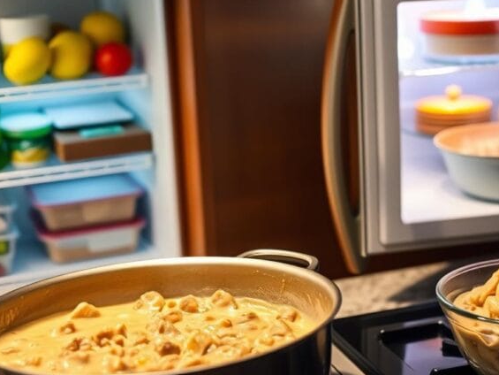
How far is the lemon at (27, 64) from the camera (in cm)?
179.5
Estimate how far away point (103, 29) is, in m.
1.89
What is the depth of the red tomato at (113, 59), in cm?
185.4
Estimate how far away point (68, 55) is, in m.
1.84
